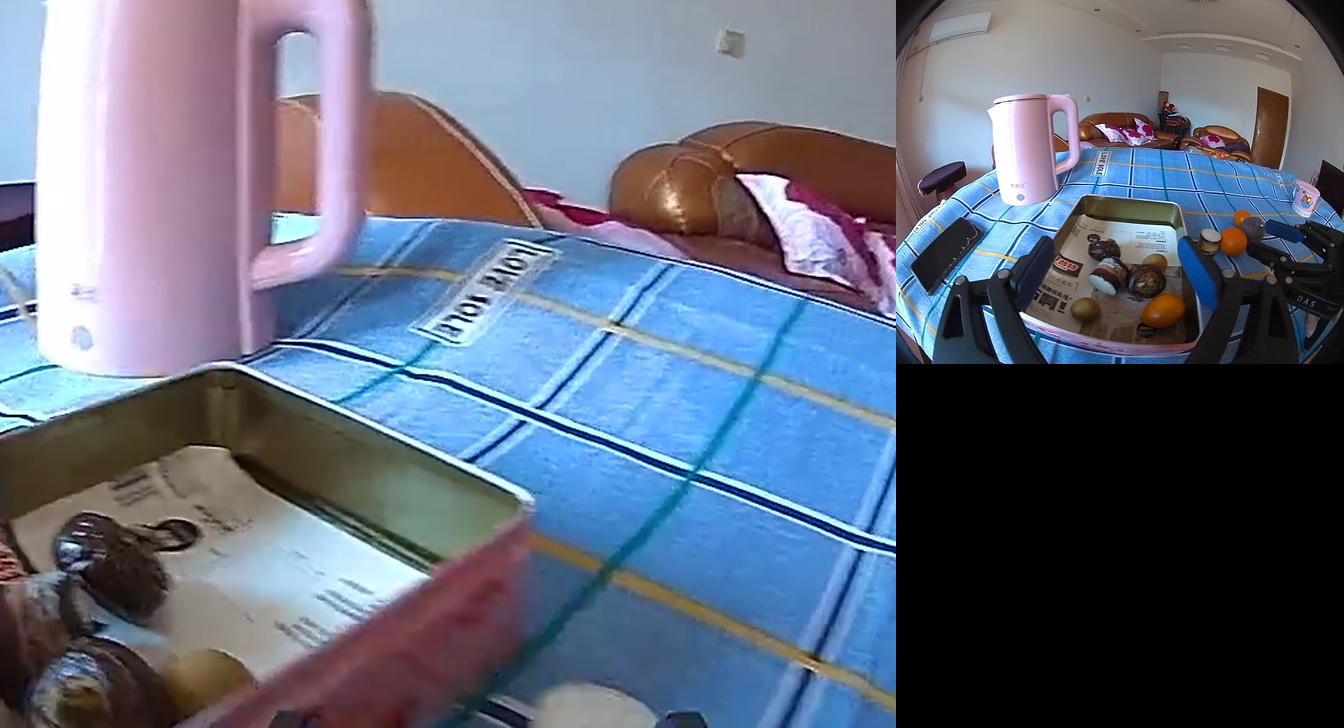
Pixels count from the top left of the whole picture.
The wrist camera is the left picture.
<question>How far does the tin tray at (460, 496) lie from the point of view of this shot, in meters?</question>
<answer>Approximately 0.246 m.</answer>
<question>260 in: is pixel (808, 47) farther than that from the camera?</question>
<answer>no</answer>
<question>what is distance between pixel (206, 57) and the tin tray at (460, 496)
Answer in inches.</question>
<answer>10.2 in</answer>
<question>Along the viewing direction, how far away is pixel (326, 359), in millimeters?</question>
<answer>428 mm or so.</answer>
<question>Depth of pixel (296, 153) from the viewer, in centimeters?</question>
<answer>Looks like 134.6 cm.</answer>
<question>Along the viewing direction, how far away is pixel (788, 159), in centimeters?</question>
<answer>Roughly 250.8 cm.</answer>
